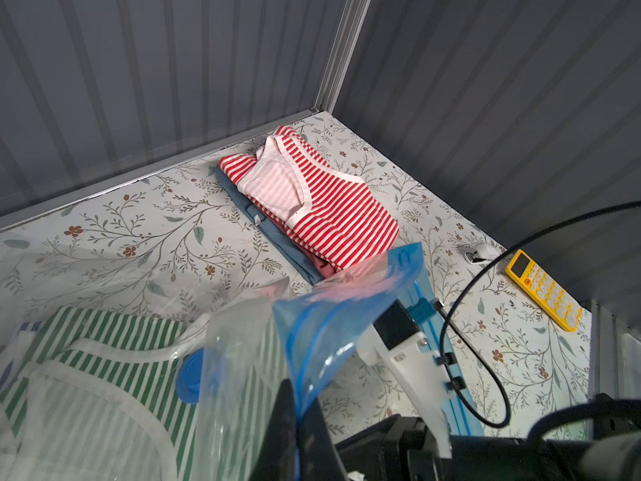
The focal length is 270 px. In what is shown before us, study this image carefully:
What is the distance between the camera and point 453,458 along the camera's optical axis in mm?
160

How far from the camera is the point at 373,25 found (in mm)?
605

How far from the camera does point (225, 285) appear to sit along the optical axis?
1.154ft

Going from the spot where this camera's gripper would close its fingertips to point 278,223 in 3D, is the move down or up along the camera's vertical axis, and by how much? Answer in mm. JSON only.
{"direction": "up", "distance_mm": 74}

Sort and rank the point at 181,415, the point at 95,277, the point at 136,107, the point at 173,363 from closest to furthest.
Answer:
1. the point at 181,415
2. the point at 173,363
3. the point at 95,277
4. the point at 136,107

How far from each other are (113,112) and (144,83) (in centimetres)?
5.8

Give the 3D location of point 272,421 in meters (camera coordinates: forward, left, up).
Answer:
(0.073, 0.013, -0.047)

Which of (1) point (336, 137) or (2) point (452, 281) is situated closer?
(2) point (452, 281)

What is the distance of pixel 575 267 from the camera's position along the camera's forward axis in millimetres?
589

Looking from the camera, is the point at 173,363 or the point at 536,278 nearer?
the point at 173,363

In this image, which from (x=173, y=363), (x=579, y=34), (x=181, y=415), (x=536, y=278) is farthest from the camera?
(x=536, y=278)

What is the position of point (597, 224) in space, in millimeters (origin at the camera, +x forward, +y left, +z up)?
(541, -499, 27)

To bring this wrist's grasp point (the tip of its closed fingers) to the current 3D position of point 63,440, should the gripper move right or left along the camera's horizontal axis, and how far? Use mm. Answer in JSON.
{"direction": "left", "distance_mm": 212}

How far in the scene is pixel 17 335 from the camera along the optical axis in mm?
245

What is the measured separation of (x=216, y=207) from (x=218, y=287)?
134mm

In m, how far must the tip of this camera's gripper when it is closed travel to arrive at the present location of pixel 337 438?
0.256

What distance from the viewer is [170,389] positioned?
0.844 feet

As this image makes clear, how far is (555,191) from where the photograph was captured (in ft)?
1.815

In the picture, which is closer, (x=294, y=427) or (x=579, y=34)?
(x=294, y=427)

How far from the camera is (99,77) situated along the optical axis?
31.6cm

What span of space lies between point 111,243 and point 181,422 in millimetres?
229

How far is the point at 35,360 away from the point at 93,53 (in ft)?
1.074

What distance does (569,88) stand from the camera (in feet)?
1.579

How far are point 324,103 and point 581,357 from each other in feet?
2.369

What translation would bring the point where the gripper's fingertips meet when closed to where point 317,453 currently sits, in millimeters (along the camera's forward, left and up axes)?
(-30, -8, 2)

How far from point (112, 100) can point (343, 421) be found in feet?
1.595

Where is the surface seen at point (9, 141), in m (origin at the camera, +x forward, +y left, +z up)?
(0.283, 0.368, 0.110)
